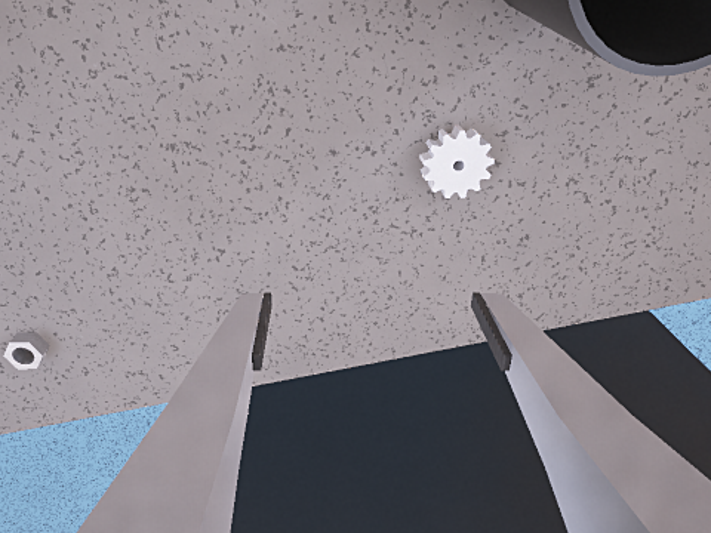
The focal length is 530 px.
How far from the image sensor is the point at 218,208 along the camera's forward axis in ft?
0.91

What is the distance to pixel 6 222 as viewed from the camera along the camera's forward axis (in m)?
0.27

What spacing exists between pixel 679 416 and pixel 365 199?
21.35 inches

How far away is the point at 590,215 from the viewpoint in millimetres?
298

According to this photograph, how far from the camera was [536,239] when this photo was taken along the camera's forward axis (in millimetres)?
303

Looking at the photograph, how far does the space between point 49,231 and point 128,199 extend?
48 millimetres

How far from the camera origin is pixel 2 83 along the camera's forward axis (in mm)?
237

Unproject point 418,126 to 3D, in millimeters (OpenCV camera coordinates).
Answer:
(31, -70, 265)

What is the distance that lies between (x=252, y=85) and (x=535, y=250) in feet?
0.58

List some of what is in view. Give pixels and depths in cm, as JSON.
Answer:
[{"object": "nut", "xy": [22, 356], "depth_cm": 30.7}, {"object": "gear", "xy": [451, 153], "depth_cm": 26.2}]

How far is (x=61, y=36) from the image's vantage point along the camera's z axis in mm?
229

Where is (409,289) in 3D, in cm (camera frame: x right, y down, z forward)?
(3.1, 1.3, 31.2)

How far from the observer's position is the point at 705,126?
0.28 m

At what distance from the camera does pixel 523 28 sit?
24.7 cm
